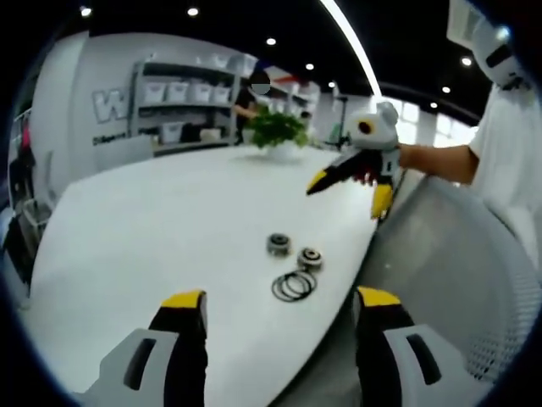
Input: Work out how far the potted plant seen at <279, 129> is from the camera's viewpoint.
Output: 34.3in
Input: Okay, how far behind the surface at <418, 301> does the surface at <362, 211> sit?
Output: 13.1in
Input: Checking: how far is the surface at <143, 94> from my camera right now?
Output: 51.1in
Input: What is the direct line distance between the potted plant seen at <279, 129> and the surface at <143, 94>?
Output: 70.1in
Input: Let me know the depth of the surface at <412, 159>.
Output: 10.8in
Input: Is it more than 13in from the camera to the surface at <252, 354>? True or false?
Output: false
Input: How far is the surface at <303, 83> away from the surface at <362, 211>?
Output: 172.6in
